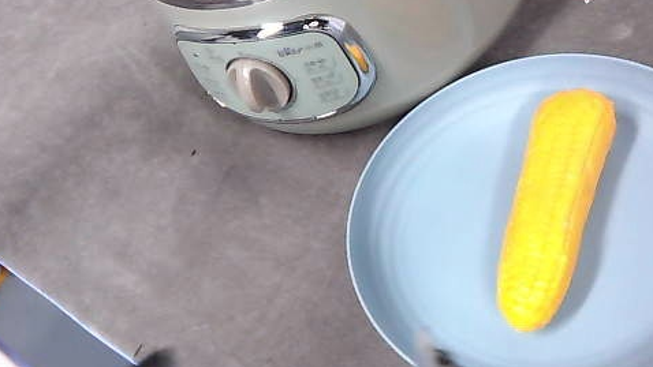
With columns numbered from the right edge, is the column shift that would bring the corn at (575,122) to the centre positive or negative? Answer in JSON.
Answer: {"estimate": "positive"}
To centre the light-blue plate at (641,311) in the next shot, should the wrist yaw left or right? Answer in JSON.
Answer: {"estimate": "right"}
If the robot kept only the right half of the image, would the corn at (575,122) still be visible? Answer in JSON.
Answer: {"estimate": "yes"}
